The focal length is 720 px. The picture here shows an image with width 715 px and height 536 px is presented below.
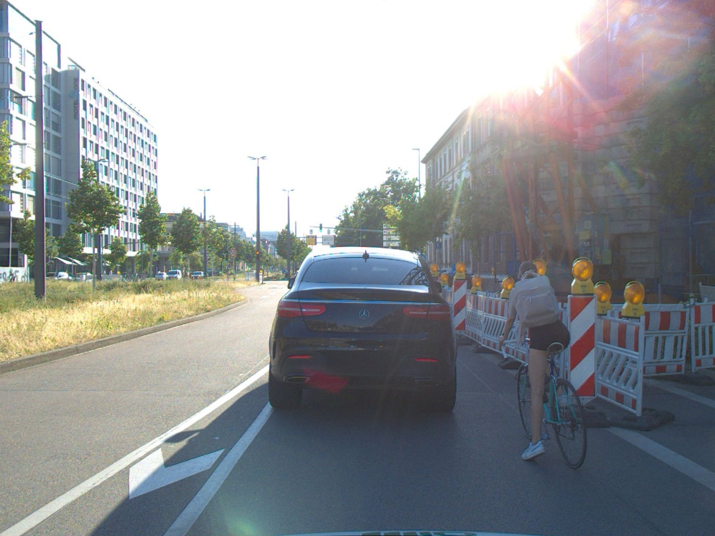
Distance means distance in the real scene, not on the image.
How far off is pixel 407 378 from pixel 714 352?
241 inches

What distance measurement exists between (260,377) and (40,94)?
19753mm

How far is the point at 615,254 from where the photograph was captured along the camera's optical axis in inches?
616

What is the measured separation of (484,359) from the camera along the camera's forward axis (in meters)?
12.3

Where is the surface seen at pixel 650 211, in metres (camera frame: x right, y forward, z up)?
(6.50, 15.80, 1.20)

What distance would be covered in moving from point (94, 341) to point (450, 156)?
49.9 m

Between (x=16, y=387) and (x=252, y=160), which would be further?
(x=252, y=160)

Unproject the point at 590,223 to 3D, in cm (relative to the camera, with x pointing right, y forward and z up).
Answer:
(485, 1489, 88)

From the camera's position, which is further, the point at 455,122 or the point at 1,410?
the point at 455,122

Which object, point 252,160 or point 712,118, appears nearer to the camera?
point 712,118

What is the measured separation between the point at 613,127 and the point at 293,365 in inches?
474

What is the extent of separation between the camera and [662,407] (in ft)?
27.2

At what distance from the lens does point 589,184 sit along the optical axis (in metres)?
17.0

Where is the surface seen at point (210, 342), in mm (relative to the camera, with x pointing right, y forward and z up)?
(-2939, 14593, -1419)

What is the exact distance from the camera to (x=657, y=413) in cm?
729

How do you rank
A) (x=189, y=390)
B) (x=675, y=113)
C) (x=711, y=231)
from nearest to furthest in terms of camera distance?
(x=189, y=390)
(x=675, y=113)
(x=711, y=231)

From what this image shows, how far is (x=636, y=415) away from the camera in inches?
285

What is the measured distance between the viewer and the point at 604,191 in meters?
16.7

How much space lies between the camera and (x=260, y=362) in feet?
37.7

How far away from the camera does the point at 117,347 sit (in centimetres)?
1345

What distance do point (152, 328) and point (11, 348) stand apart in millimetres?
4589

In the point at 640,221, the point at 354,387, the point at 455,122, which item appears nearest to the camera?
the point at 354,387

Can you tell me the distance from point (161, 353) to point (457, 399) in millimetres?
6773
